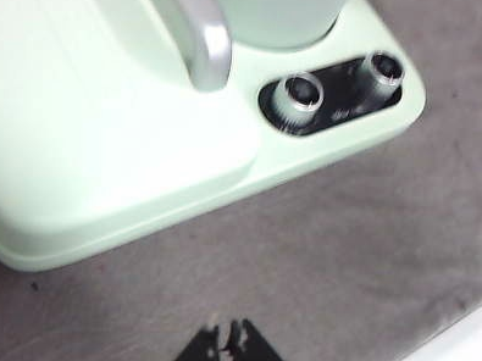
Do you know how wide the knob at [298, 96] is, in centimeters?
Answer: 3.3 cm or so.
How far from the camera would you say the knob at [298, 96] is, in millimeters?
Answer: 386 mm from the camera.
